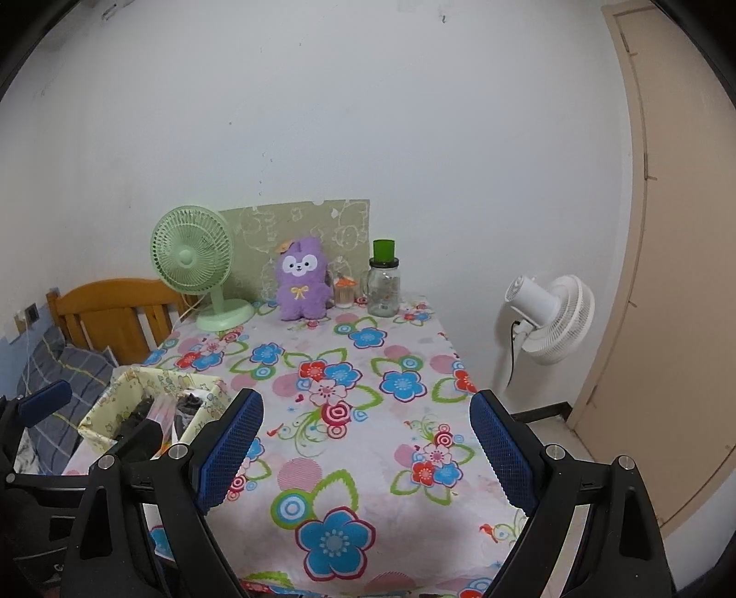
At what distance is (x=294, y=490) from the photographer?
289 mm

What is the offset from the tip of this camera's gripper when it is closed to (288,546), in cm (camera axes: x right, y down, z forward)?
(-8.4, 21.0, 8.9)

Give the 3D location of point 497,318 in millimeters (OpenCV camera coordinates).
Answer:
(454, 11, 904)

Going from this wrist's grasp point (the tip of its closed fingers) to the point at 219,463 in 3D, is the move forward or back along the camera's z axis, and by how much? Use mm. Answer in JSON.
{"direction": "back", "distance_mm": 59}

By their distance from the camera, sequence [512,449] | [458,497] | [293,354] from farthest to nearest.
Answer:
[293,354]
[458,497]
[512,449]

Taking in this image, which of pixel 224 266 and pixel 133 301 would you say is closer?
pixel 224 266

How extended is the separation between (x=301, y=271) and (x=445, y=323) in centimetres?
48.7

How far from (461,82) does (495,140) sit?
0.202 m

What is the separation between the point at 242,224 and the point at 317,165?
267 millimetres

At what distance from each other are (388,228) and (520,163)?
0.468 meters

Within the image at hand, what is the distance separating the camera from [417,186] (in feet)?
2.331

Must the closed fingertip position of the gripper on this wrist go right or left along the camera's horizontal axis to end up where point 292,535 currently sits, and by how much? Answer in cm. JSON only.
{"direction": "left", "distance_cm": 8.1}

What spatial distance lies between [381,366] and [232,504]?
354 millimetres

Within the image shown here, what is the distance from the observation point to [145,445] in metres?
0.094

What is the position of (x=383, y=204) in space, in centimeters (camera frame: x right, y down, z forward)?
(4.7, -30.0, 73.1)

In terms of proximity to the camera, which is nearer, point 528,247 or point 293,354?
point 293,354

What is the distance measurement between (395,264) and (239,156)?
52.4 cm

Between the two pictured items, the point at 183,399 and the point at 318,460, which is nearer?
the point at 183,399

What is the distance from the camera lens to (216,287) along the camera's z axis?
61.0 cm

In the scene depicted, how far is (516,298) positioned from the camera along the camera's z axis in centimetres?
70.4

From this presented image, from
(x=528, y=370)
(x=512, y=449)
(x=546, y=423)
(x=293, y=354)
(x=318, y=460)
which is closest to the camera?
(x=512, y=449)

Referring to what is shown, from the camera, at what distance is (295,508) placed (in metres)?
0.265

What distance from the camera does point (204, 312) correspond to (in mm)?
706

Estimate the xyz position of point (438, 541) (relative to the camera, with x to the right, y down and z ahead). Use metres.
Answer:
(0.077, 0.241, 0.224)

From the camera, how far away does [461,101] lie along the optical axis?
1.953 feet

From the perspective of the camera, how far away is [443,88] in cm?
57.6

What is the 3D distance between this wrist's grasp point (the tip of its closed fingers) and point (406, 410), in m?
0.315
